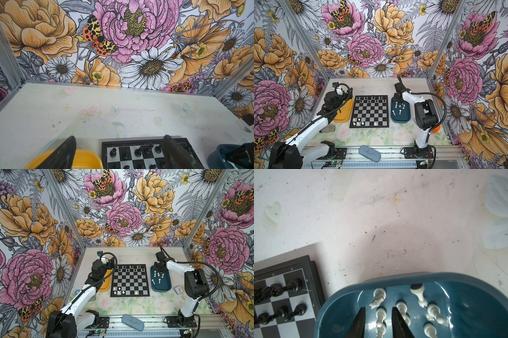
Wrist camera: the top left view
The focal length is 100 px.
> In end-effector terms, how much left/right and up/down until the tool tip points at the yellow tray seen at (85, 161) (inches)?
3.4 inches left and 7.5 inches down
> How much distance separates the camera from the yellow tray seen at (85, 161) (inches)?
10.1 inches
